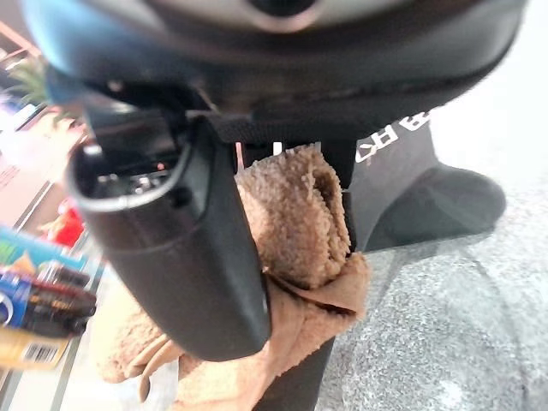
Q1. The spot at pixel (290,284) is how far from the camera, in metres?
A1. 0.089

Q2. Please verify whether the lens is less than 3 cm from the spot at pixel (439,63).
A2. no

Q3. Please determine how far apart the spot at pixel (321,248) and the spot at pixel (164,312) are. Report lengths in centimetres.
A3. 5.0

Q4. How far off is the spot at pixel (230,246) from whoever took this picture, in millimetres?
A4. 66

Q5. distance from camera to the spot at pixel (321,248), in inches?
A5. 3.3

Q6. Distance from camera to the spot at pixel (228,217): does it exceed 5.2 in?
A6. no

